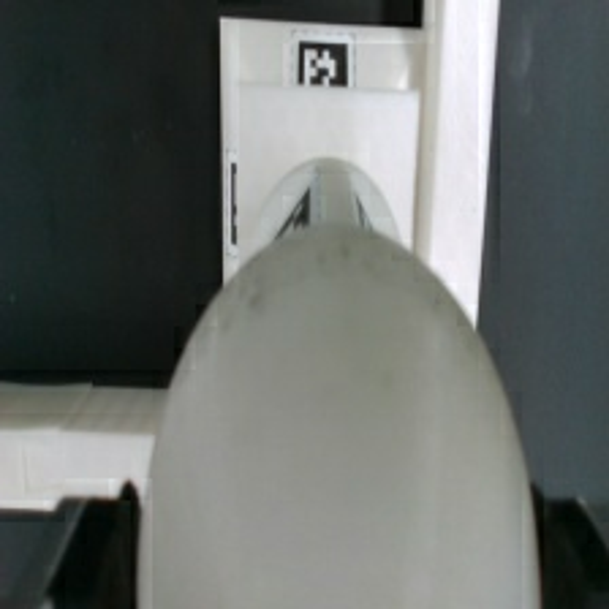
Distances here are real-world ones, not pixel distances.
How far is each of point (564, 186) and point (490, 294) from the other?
41 millimetres

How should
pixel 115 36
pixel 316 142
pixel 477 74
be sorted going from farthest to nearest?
pixel 115 36 → pixel 477 74 → pixel 316 142

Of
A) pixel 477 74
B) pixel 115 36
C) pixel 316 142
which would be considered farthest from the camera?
pixel 115 36

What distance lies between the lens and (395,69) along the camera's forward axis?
0.569 ft

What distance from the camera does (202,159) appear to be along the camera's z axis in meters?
0.192

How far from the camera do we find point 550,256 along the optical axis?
0.199 metres

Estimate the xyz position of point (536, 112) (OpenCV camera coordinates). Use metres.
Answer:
(0.100, -0.046, 0.190)

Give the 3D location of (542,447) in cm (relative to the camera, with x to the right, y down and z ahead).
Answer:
(11.5, 4.1, 21.2)

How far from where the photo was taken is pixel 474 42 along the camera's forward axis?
6.18 inches

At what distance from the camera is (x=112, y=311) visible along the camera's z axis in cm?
20.2

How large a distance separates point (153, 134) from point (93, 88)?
27 millimetres

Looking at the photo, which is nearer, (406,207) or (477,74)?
(406,207)

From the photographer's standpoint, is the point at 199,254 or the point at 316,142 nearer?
the point at 316,142

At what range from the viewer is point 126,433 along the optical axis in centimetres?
17.9

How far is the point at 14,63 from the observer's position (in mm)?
187

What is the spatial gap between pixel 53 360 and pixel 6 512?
54 millimetres

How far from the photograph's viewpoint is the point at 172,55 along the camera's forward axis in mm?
186

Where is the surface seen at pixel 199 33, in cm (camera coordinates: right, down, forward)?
(-4.7, -6.4, 18.5)

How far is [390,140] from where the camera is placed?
130mm

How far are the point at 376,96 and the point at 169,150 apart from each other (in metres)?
0.104

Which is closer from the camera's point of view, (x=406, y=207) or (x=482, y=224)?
(x=406, y=207)

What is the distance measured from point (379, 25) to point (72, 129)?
0.137 metres

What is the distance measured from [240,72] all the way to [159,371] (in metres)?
0.090
